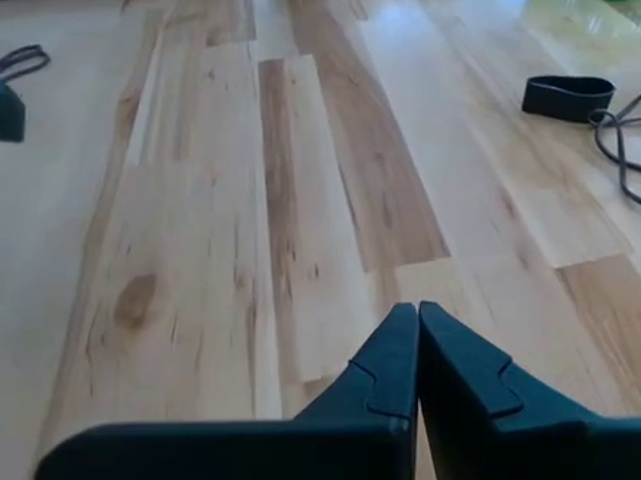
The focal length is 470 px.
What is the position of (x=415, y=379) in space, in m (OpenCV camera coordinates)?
(0.014, 0.021, 0.069)

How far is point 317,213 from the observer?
25.9cm

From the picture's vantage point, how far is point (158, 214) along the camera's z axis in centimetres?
27.4

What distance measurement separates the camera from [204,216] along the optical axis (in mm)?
269

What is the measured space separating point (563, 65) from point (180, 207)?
28.6 cm

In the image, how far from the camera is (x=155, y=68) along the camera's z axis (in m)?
0.40

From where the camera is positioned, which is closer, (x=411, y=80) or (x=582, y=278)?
(x=582, y=278)

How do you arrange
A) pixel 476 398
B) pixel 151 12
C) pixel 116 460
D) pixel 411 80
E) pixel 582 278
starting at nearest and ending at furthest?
pixel 116 460
pixel 476 398
pixel 582 278
pixel 411 80
pixel 151 12

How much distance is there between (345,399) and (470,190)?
21.5 centimetres

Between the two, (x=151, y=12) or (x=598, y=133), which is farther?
(x=151, y=12)

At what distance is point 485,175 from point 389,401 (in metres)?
0.23

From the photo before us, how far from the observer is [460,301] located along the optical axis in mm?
208

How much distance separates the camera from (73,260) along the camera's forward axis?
0.848 feet

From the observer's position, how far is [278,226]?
256 mm

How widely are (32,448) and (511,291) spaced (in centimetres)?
20.5

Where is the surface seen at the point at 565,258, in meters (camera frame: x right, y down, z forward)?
(0.118, 0.009, 0.215)

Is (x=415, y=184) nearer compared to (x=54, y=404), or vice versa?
(x=54, y=404)

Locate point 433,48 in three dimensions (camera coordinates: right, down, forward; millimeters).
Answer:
(90, -153, 368)

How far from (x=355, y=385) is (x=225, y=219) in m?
0.21

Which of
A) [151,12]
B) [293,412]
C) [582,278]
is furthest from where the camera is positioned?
[151,12]

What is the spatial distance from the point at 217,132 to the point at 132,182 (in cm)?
6.4

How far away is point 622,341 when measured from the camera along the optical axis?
18.3 centimetres

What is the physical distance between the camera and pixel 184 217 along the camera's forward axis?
0.27 m
